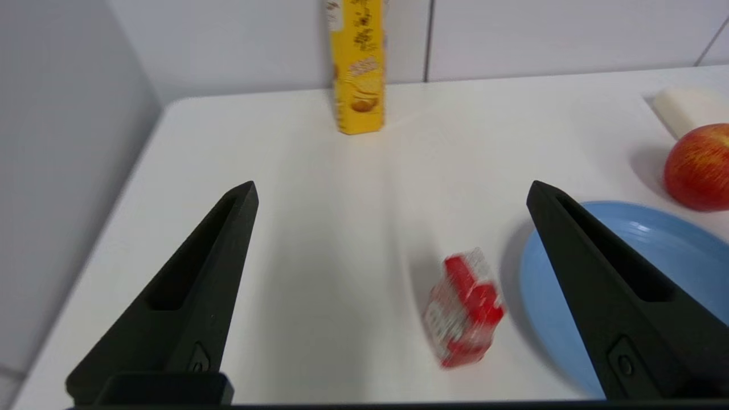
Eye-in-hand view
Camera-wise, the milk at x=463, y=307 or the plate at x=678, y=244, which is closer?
Between the milk at x=463, y=307 and the plate at x=678, y=244, the one more in the foreground is the milk.

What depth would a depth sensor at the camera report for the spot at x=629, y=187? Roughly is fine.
Looking through the camera, the spot at x=629, y=187 is about 16 inches away.

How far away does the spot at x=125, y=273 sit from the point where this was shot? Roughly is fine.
The camera depth at the spot at x=125, y=273 is 14 inches.

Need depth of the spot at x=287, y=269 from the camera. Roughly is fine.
The depth of the spot at x=287, y=269 is 14 inches.

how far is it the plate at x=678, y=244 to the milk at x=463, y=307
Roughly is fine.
The distance of the plate at x=678, y=244 from the milk at x=463, y=307 is about 10 inches.

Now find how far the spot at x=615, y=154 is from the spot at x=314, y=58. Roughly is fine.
Measured in 3D, the distance from the spot at x=314, y=58 to the spot at x=615, y=154 is 16 inches.

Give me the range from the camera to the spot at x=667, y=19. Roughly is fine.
The range from the camera to the spot at x=667, y=19 is 20 inches.

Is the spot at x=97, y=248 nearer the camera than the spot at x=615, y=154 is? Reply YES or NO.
YES

